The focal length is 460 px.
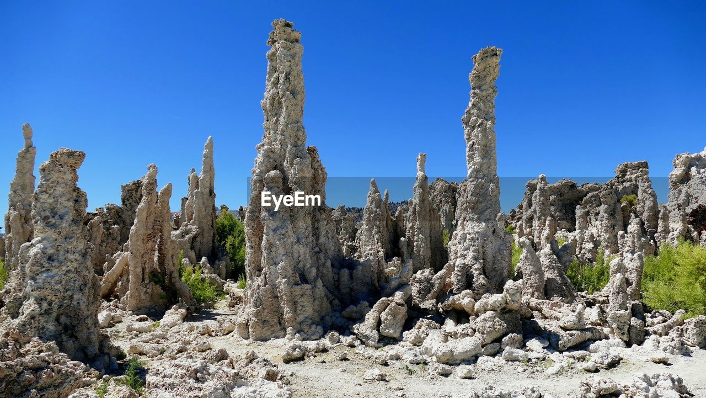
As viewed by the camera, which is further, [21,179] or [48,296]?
[21,179]

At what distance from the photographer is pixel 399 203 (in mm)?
47344

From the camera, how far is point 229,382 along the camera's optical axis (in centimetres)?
624

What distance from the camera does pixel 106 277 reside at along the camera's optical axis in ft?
44.8

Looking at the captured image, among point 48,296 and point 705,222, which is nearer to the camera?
point 48,296

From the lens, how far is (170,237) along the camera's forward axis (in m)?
13.3

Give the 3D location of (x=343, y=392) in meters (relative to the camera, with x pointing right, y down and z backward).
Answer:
(-0.14, 2.94, -7.00)

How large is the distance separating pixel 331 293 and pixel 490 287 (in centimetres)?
377

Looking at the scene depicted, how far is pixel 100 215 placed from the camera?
64.6 ft

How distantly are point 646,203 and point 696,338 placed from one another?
10379 millimetres

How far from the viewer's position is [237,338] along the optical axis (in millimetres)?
10055

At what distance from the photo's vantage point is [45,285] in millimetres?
7309

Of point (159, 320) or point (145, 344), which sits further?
point (159, 320)

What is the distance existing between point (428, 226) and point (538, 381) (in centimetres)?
908

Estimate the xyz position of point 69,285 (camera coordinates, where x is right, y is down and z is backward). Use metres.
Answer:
(-4.63, 1.42, -7.52)

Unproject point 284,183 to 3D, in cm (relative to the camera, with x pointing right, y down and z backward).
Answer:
(-163, -37, -1100)

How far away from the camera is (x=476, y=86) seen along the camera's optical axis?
40.4ft

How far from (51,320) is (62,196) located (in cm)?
201

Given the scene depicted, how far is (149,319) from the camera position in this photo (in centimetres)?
1178

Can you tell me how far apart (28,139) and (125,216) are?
532 centimetres

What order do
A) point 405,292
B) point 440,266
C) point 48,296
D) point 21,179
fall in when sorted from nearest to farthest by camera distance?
point 48,296 → point 405,292 → point 440,266 → point 21,179

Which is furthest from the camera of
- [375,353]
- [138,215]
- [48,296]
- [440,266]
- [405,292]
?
[440,266]

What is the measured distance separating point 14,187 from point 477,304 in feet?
64.3
